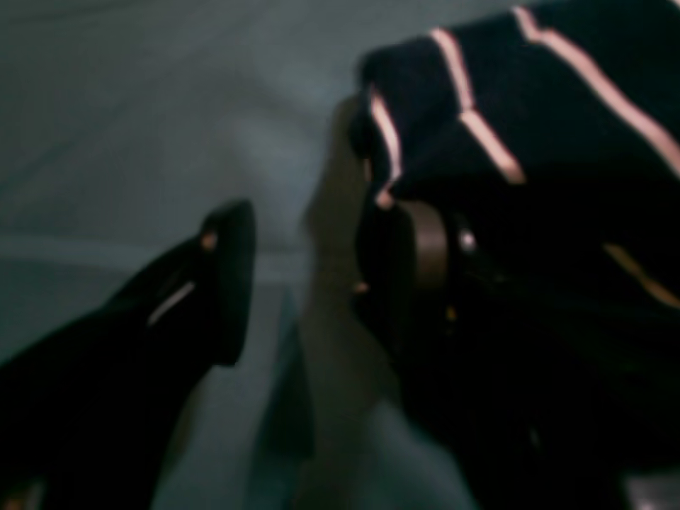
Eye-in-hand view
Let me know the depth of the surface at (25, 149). 170 mm.
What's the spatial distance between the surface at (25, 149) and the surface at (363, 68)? 154 mm.
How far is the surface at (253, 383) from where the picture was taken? 137 mm.
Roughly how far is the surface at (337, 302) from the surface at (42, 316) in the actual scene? 123 mm.
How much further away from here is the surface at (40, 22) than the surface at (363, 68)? 35 mm.
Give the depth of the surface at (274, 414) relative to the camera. 134 mm.
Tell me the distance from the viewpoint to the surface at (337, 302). 136 mm.
